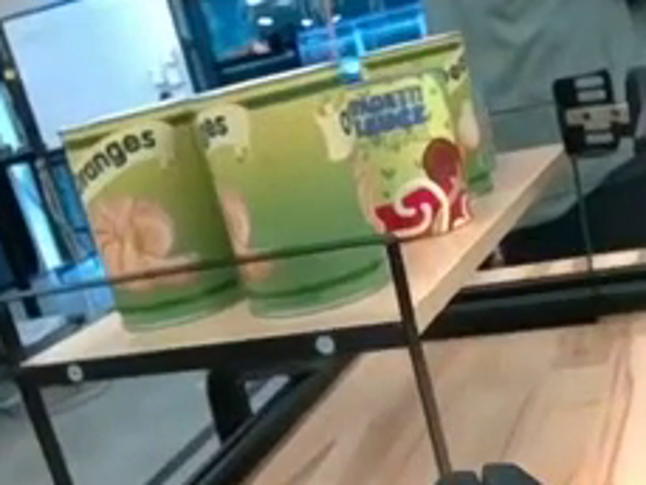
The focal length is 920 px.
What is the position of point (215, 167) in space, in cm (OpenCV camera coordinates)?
(-4.6, -3.2, 41.5)

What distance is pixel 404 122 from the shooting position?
0.478 metres

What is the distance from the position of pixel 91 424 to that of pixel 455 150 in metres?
3.116

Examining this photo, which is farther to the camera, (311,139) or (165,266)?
(165,266)

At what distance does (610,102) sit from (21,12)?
4265 millimetres

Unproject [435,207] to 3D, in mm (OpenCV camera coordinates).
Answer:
(60, -18, 484)

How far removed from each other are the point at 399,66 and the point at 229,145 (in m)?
0.179

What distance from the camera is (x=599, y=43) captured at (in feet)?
3.605

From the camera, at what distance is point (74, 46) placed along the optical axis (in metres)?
4.434

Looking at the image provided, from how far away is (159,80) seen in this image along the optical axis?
14.299ft

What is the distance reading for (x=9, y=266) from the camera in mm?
4249

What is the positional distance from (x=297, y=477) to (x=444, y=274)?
9.45 inches

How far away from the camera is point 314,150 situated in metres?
0.394

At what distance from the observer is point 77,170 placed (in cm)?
43.8

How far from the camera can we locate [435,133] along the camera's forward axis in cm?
48.2

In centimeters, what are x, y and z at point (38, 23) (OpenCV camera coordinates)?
(-130.5, -99.5, 446.1)

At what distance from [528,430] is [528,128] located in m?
0.604

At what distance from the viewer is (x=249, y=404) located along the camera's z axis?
695 mm

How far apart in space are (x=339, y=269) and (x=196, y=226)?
7.7 cm
